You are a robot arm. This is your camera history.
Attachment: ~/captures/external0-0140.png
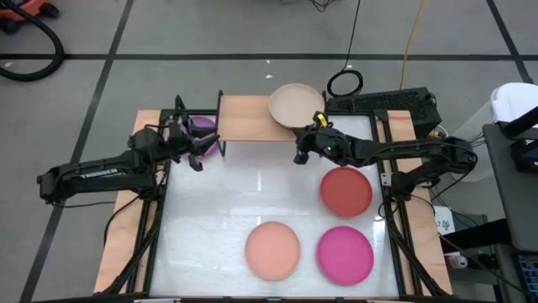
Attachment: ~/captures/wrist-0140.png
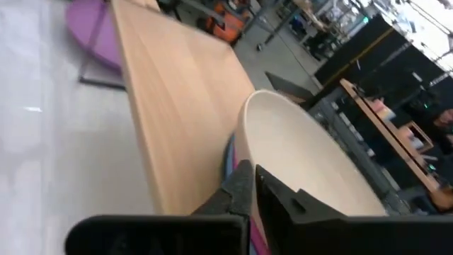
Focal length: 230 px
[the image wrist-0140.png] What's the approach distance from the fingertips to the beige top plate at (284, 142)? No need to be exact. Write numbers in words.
twelve centimetres
